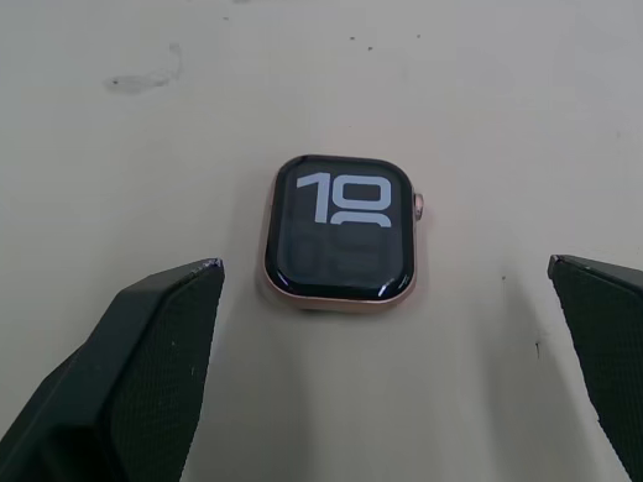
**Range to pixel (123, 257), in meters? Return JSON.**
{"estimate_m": 0.117}

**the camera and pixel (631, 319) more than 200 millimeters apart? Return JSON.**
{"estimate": false}

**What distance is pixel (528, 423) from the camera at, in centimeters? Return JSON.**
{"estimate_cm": 10.1}

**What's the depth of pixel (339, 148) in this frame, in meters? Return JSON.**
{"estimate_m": 0.134}

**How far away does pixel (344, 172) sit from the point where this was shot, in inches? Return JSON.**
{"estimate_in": 4.6}

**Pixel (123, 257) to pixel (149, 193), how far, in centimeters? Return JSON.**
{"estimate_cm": 1.9}

